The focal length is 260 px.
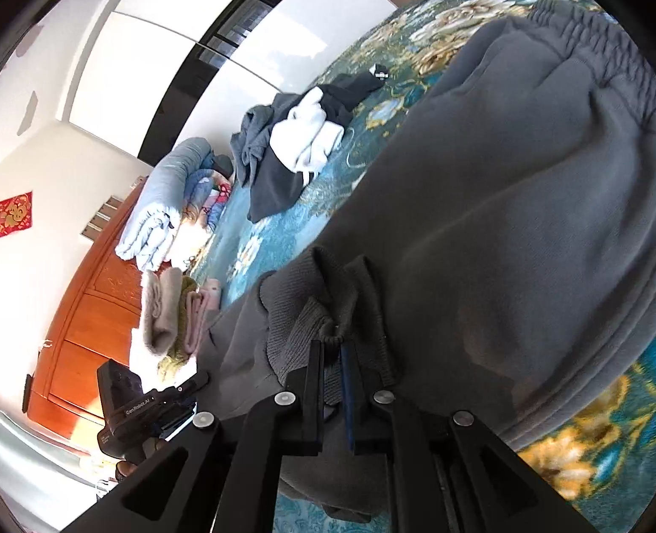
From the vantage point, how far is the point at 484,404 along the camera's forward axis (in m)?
0.08

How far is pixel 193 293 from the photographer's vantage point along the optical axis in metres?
0.52

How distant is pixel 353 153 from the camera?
1.099ft

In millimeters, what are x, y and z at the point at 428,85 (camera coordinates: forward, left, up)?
(259, -130, 236)

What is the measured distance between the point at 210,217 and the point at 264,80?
1071mm

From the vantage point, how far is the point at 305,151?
393 mm

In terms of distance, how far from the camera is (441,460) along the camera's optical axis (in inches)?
2.28

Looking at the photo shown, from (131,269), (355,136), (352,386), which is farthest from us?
(131,269)

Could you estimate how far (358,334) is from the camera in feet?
0.44

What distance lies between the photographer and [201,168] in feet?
4.16

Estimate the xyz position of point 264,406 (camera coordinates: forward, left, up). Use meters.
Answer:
(0.072, 0.020, -0.044)

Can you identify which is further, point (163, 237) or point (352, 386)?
point (163, 237)

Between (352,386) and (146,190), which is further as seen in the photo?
(146,190)

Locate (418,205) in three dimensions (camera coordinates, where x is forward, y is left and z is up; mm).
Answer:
(158, -58, 40)

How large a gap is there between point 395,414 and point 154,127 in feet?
7.42

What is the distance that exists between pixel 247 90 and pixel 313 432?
1.94 meters

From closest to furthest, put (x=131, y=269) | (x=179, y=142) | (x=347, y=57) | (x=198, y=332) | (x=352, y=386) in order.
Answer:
1. (x=352, y=386)
2. (x=198, y=332)
3. (x=347, y=57)
4. (x=131, y=269)
5. (x=179, y=142)

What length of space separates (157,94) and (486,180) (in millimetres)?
2160

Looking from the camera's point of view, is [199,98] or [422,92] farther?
[199,98]

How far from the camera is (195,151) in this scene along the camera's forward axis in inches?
48.22

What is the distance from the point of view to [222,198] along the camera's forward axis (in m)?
1.25

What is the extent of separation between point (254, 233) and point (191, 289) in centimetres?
19.3

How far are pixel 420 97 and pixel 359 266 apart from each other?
25.7cm
